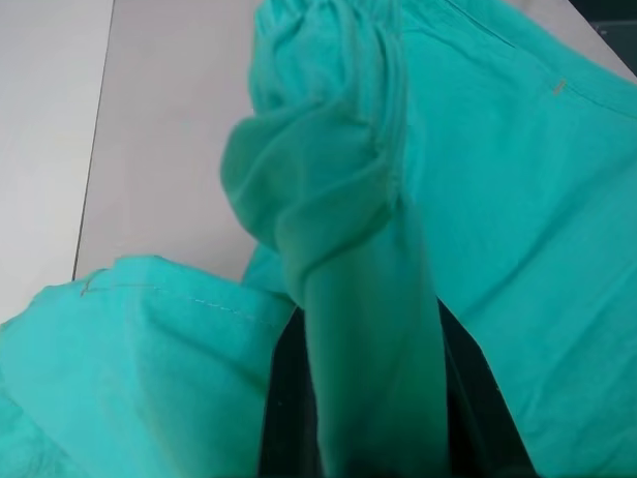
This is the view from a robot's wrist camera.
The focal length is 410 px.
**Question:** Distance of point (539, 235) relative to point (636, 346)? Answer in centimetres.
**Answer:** 6.0 cm

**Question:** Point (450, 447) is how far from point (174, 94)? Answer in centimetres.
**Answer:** 33.0 cm

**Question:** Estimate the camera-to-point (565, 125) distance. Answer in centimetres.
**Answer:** 21.7 cm

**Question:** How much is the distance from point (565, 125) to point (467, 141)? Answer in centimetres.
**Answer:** 5.2 cm

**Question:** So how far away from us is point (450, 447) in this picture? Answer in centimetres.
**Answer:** 6.4 cm

